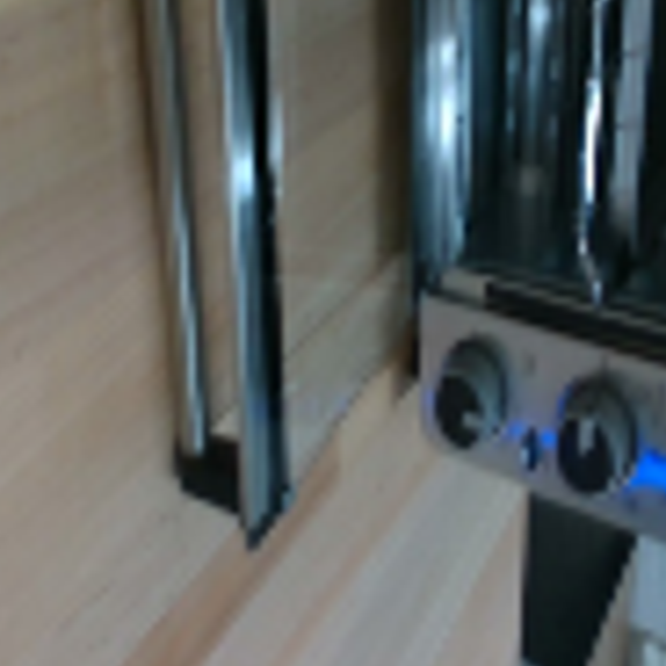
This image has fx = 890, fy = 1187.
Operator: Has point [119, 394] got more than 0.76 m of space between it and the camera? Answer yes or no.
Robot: No.
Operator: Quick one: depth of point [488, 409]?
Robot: Roughly 46.7 cm from the viewpoint.
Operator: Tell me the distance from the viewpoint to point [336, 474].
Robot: Around 47.7 cm.
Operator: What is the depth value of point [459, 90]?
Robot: It's 47.2 cm away.
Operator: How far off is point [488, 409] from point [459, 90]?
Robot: approx 12.5 cm
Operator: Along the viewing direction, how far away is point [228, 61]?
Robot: It's 29.2 cm away.
